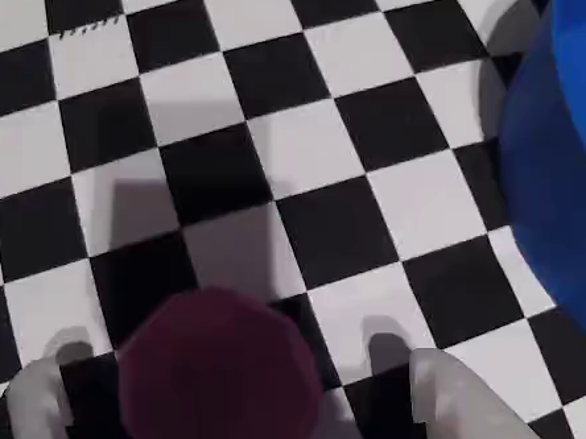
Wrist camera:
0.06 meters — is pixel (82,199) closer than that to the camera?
nope

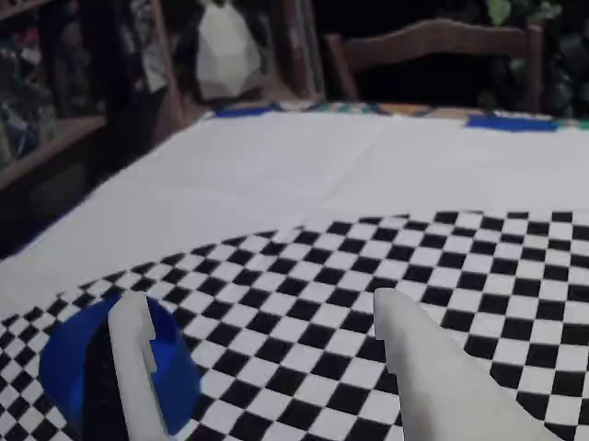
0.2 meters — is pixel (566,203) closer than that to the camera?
nope

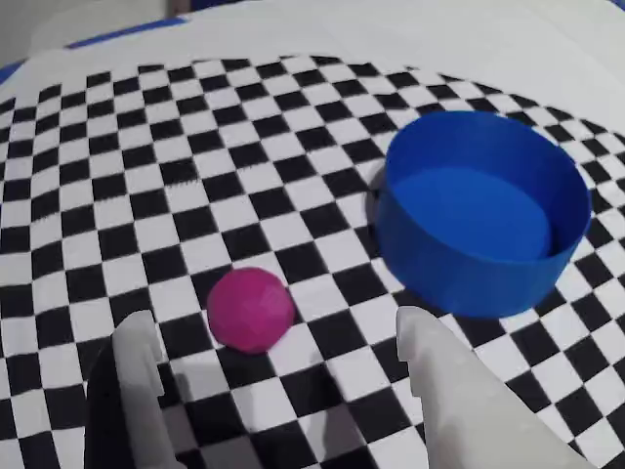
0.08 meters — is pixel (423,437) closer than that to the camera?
nope

